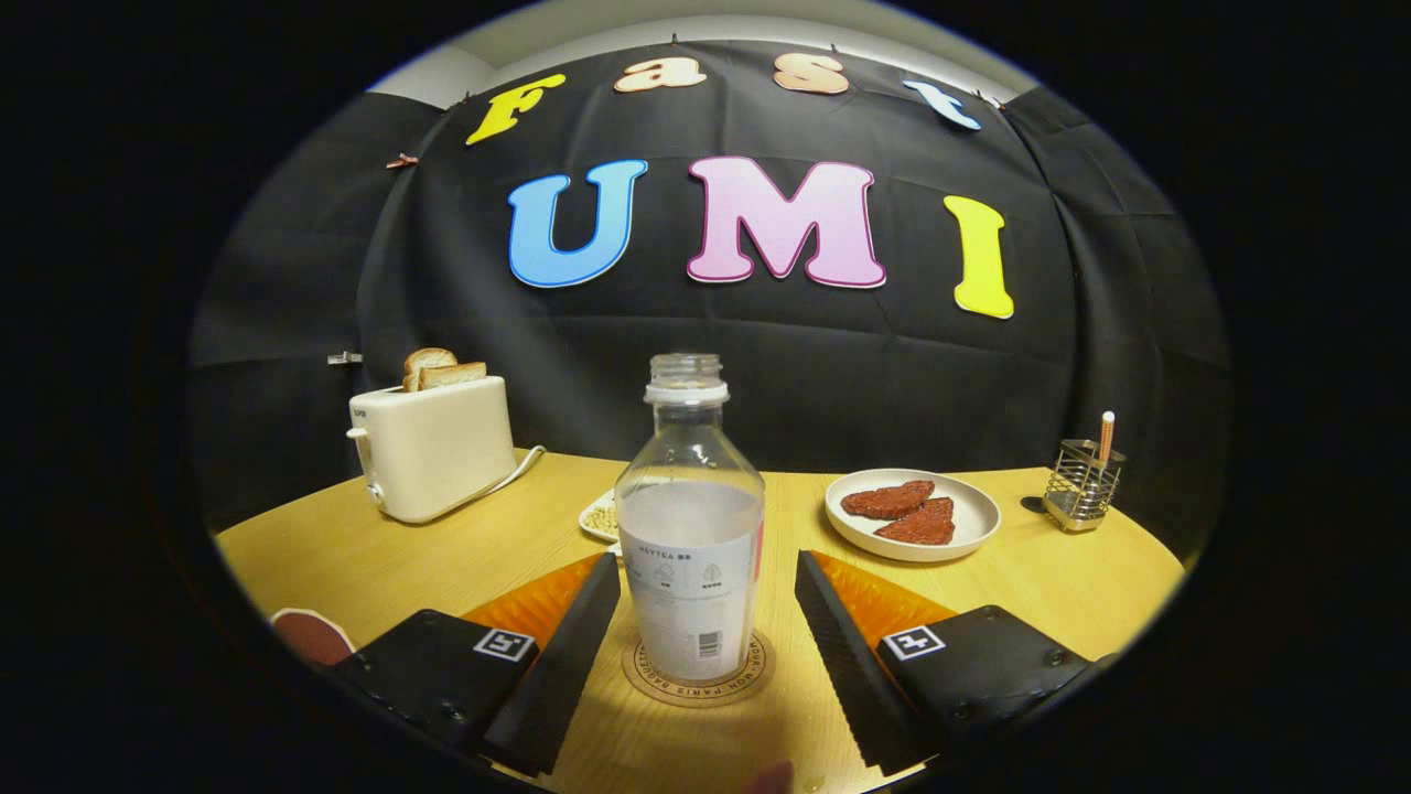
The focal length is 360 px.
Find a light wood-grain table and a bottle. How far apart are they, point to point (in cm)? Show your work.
Light wood-grain table: pixel (441, 562), depth: about 24.2 cm
Bottle: pixel (690, 524), depth: about 11.1 cm
Difference in the image plane: about 28.6 cm
Depth difference = 24.2 - 11.1 = 13.1 cm
Straight-line distance = sqrt(difference in the image plane^2 + depth difference^2) = sqrt(28.6^2 + 13.1^2) = 31.5 cm
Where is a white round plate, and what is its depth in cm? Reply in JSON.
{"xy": [970, 529], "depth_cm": 28.2}
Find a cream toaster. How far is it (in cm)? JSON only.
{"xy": [433, 447], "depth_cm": 31.5}
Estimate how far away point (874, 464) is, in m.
0.598
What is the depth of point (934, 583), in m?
0.222
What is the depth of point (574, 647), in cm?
8.1
